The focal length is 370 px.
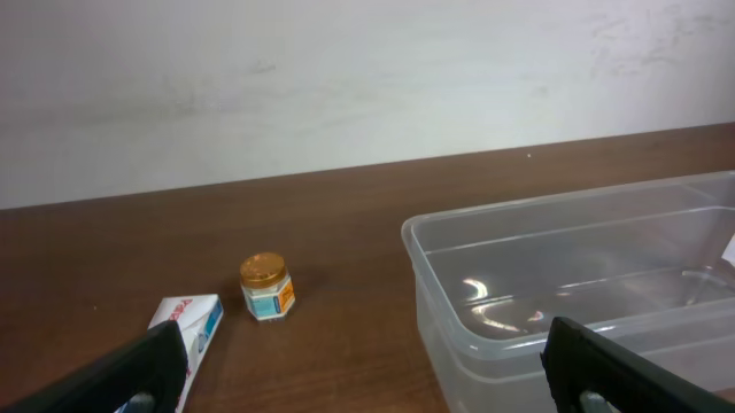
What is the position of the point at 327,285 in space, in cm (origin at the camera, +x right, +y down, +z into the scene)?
(-4.1, 7.8, 37.4)

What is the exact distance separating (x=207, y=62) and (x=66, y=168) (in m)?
0.274

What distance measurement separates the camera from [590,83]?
25.12 inches

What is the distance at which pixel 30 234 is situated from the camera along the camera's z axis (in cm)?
50.1

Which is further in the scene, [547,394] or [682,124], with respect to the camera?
[682,124]

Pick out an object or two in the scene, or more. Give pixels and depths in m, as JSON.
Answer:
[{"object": "tub", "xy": [488, 373], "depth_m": 0.203}, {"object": "small gold-lidded jar", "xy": [267, 286], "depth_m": 0.318}]

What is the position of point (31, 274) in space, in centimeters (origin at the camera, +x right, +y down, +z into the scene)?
(-38.3, 7.7, 41.9)

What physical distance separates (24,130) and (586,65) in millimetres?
872

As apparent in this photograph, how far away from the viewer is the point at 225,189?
589mm

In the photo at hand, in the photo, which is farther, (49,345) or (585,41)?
(585,41)

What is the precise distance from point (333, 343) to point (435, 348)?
89 mm

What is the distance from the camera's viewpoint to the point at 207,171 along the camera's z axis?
59.8cm

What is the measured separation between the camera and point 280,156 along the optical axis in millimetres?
607

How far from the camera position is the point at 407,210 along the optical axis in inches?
19.51

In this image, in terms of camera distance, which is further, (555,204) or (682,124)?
(682,124)

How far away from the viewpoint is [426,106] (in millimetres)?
609

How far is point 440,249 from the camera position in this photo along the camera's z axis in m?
0.299

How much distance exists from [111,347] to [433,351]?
0.898ft
